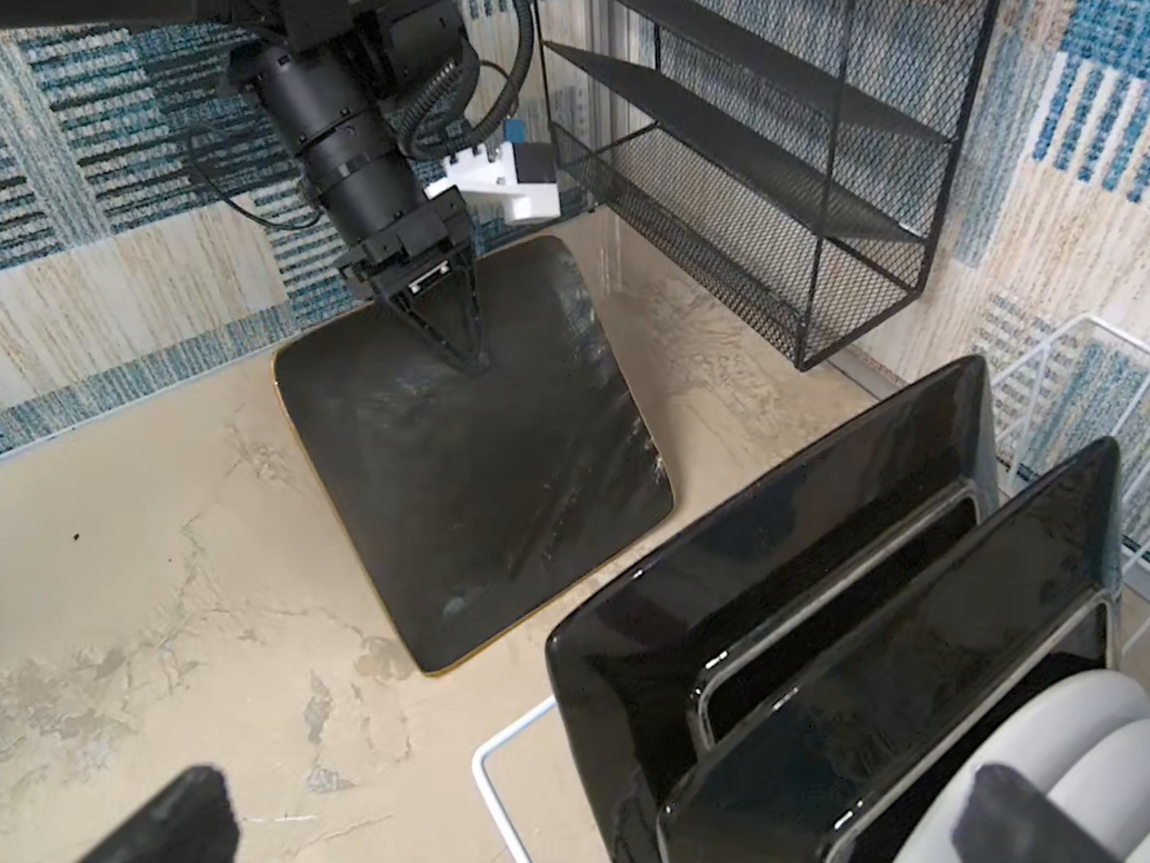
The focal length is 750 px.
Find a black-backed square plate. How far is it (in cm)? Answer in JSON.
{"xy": [495, 480], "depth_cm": 47.9}
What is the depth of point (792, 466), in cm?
26.5
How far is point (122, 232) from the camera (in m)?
0.627
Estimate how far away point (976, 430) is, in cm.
30.7
